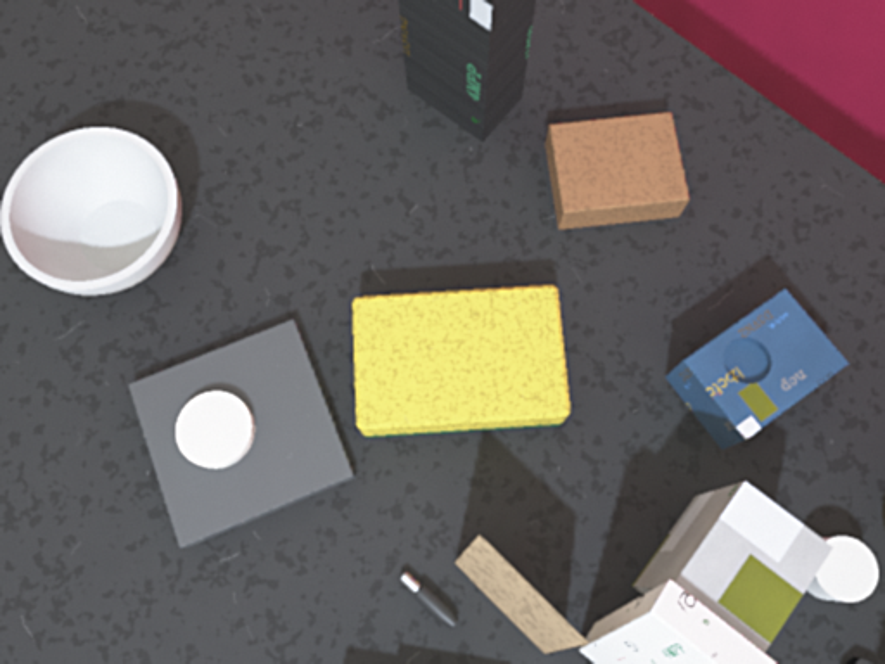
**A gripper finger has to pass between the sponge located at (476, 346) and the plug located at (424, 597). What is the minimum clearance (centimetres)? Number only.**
6.8

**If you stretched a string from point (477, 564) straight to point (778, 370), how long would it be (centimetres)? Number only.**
17.1

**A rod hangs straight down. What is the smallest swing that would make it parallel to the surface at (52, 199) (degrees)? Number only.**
32

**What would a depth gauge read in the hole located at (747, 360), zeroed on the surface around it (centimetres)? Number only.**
0.5

